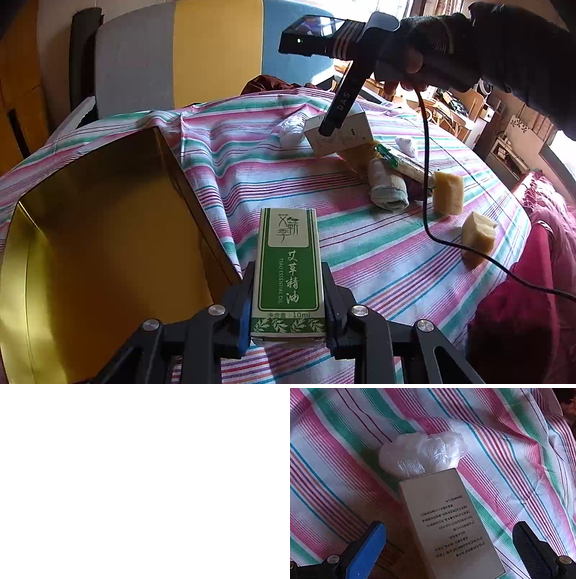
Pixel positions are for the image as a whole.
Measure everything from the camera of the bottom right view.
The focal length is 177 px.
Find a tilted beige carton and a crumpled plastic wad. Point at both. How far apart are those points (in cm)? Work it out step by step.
Tilted beige carton: pixel (453, 536), depth ≈ 11.6 cm
Crumpled plastic wad: pixel (421, 456), depth ≈ 13.8 cm
Gap in the image plane ≈ 6.2 cm
Depth gap = 13.8 − 11.6 = 2.2 cm
Distance = √(gap in the image plane² + depth gap²) = √(6.2² + 2.2²) = 6.6 cm
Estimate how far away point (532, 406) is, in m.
0.182
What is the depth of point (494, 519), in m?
0.220
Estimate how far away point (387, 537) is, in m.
0.168
